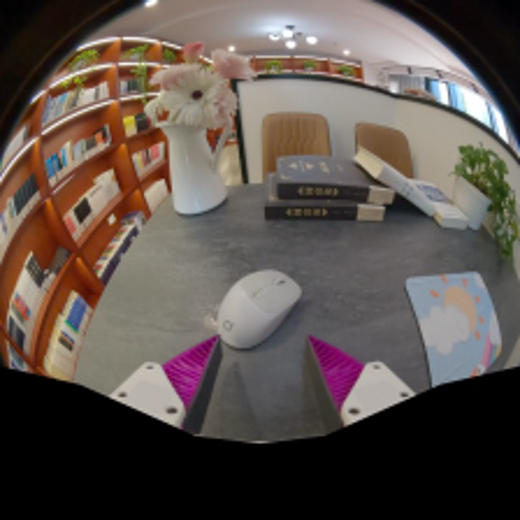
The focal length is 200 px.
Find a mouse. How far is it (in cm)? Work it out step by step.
Location: (258, 302)
Opposite edges: (233, 286), (274, 327)
Size in the image = sqrt((274 - 233)^2 + (327 - 286)^2) = 58 px
Real size ≈ 6.2 cm
Depth = focal length * real size / size in the image = 200 * 6.2 / 58 = 21.4 cm
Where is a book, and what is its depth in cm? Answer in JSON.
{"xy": [272, 207], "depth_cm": 35.2}
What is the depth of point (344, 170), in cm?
37.3
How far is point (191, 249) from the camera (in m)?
0.330
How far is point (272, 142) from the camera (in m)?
1.054
